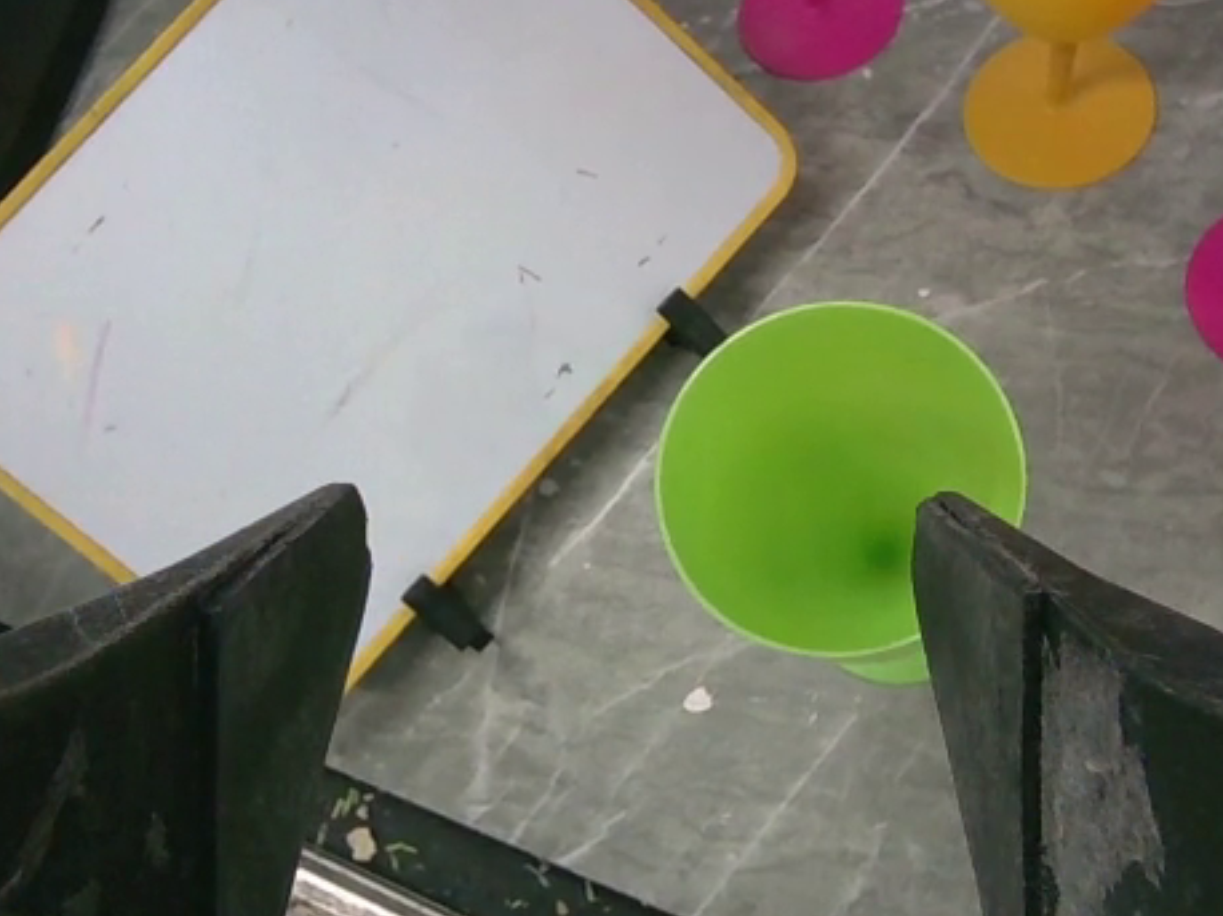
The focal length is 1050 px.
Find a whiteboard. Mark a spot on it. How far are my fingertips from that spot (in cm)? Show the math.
Where the fingertips would meet: at (657, 501), depth: about 14.9 cm
Whiteboard: at (367, 236), depth: about 39.6 cm
Forward = object depth - fingertip depth = 39.6 - 14.9 = 24.7 cm
Right of the fingertips: about -11.5 cm
Down from the fingertips: about -7.2 cm
Straight-line distance = sqrt(forward^2 + right^2 + down^2) = sqrt(24.7^2 + (-11.5)^2 + (-7.2)^2) = 28.2 cm
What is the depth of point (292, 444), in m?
0.40
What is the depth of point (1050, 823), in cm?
9.7
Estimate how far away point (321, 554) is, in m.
0.12
